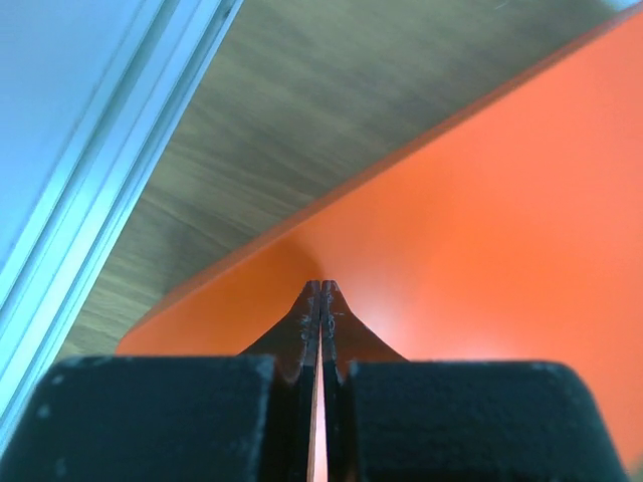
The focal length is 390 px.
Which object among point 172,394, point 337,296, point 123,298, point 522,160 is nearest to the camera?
point 172,394

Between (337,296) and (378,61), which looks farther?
(378,61)

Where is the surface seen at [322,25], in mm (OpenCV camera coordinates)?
(-2, -125, 222)

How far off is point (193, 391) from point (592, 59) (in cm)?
21.1

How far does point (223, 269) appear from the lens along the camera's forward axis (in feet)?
0.544

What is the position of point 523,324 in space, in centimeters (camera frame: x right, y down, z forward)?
(9.3, 3.8, 18.3)

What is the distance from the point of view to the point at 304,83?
224mm

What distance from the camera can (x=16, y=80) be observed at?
228 mm

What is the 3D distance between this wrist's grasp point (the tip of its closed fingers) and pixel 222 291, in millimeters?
42

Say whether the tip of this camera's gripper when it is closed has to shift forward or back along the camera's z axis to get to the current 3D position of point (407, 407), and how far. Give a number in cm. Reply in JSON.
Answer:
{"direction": "back", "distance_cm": 11.8}

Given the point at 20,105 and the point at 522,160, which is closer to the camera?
the point at 522,160

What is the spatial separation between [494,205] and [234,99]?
0.485ft

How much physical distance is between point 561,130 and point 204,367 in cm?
19.0

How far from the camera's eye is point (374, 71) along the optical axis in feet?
0.753

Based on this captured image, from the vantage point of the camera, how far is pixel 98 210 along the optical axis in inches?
8.84

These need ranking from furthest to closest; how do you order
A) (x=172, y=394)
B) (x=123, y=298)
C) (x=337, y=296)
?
(x=123, y=298) > (x=337, y=296) > (x=172, y=394)

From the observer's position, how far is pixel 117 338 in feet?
0.718

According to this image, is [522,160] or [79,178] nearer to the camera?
[522,160]

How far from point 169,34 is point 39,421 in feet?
0.820

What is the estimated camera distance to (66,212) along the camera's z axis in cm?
23.3

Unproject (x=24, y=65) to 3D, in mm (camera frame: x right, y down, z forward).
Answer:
(-177, -105, 229)

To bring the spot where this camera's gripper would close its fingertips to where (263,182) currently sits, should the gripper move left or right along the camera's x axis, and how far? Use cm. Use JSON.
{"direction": "left", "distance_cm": 3.3}

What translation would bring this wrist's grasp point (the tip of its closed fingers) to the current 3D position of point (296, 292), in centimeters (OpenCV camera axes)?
(-1.0, 0.3, 1.6)

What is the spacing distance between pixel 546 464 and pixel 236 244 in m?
0.208

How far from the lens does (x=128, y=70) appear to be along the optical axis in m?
0.235

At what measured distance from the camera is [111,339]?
0.219 metres

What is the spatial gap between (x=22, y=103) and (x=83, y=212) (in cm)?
7.5
